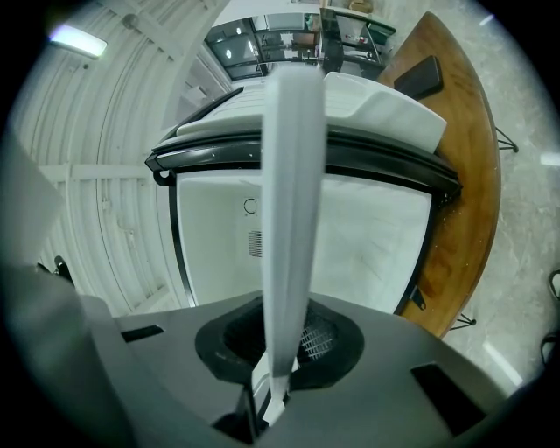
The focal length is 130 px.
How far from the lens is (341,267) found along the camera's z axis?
0.389m

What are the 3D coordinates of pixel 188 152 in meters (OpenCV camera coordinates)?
(-0.111, -0.085, 0.128)

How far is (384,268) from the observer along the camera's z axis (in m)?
0.244

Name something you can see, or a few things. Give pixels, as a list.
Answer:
- shelf [293, 220]

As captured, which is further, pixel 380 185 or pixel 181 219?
pixel 181 219

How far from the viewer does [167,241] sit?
1.401 metres

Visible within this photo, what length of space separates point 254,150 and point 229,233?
293mm

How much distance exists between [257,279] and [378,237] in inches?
15.33

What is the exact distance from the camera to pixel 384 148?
10.6 cm

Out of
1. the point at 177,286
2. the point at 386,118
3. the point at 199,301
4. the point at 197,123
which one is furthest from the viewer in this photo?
the point at 177,286

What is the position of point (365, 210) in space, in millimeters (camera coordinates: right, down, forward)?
(242, -37, 342)

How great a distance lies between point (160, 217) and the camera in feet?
4.241

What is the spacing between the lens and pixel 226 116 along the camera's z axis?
12.4cm

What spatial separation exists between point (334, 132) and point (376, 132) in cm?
5.7

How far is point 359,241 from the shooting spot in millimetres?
365

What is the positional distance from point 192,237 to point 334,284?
43.2cm

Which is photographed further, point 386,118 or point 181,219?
point 181,219

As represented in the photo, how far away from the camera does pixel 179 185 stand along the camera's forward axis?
179 mm
